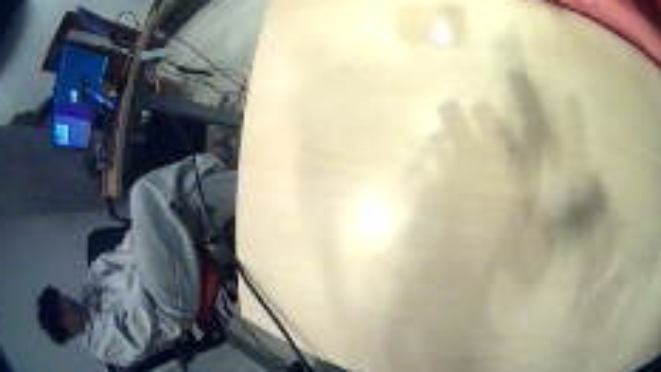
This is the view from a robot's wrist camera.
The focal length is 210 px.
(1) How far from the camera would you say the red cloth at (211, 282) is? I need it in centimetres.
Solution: Looking through the camera, the red cloth at (211, 282) is about 73.5 cm away.
